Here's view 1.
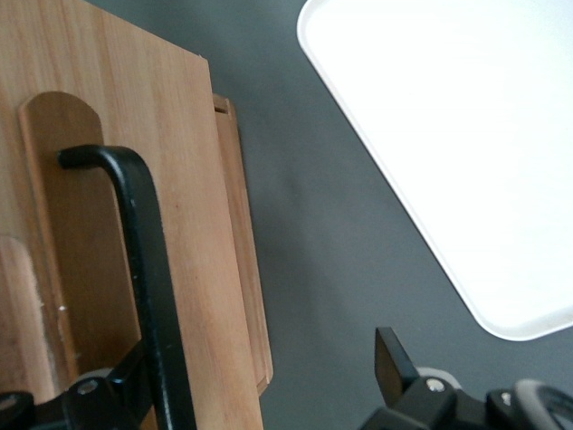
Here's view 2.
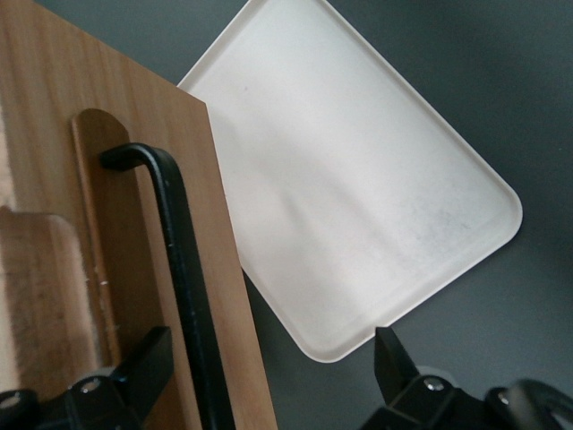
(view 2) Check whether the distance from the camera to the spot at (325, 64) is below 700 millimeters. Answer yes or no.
Yes.
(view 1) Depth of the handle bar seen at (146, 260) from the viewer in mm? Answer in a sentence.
It's roughly 113 millimeters from the lens.
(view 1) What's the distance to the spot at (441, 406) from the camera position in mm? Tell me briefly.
Somewhere near 85 millimeters.
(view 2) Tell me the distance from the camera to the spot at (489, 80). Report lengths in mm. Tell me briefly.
330 millimeters, roughly.
